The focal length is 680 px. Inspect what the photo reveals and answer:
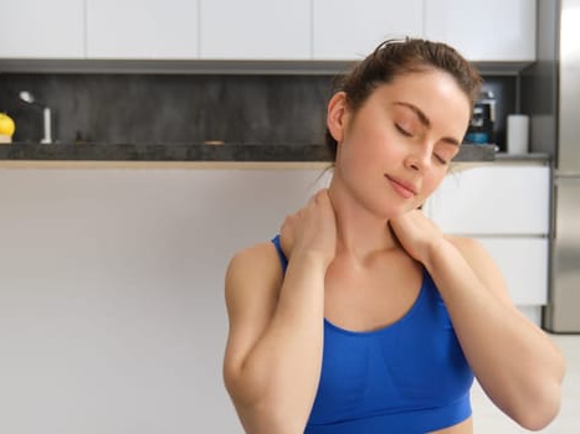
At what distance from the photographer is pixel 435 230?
98cm

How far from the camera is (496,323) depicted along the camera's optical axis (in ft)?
2.80

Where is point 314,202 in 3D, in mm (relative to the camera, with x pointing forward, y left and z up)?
(968, -35, 20)

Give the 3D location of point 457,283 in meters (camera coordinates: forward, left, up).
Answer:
(0.88, -0.22, -0.09)

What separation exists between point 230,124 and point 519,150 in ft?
5.45

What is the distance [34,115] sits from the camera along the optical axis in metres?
3.93

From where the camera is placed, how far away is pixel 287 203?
1.44m

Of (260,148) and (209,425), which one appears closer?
(260,148)

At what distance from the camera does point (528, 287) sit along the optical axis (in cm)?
354

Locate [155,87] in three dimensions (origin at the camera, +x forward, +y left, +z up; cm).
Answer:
(399, 78, 75)

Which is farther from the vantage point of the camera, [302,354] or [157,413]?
[157,413]

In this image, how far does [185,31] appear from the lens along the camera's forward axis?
11.9 feet

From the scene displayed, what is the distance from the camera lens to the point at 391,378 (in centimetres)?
88

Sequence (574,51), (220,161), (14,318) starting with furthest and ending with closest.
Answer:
1. (574,51)
2. (14,318)
3. (220,161)

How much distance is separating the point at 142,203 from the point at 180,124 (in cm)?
265

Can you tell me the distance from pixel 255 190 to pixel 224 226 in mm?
99

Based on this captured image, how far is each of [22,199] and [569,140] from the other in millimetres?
2842

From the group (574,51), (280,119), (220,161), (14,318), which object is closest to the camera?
(220,161)

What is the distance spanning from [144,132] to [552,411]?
3454mm

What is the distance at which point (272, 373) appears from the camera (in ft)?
2.63

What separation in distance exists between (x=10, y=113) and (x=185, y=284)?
9.57ft

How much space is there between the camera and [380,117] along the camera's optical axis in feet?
2.85

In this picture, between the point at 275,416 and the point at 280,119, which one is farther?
the point at 280,119
